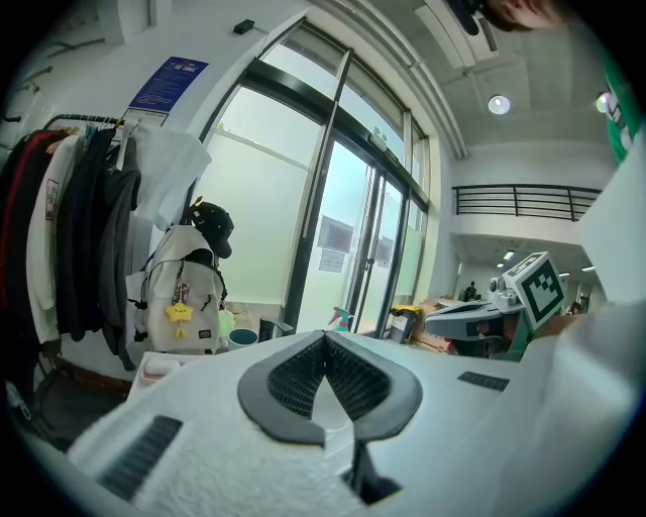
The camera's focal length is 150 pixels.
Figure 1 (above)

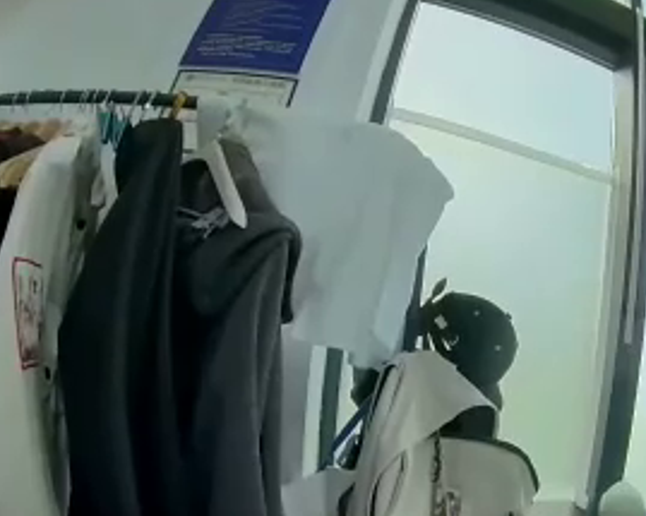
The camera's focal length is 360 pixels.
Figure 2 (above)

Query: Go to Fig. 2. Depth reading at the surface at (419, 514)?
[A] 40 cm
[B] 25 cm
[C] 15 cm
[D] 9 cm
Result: A
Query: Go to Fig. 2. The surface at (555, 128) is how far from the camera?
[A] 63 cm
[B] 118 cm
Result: B
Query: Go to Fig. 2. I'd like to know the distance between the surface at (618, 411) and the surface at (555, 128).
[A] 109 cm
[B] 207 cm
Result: A
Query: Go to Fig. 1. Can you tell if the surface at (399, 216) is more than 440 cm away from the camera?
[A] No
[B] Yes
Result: A
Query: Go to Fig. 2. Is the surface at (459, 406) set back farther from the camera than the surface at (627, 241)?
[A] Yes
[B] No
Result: B
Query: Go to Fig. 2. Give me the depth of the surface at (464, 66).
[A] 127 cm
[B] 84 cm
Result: A
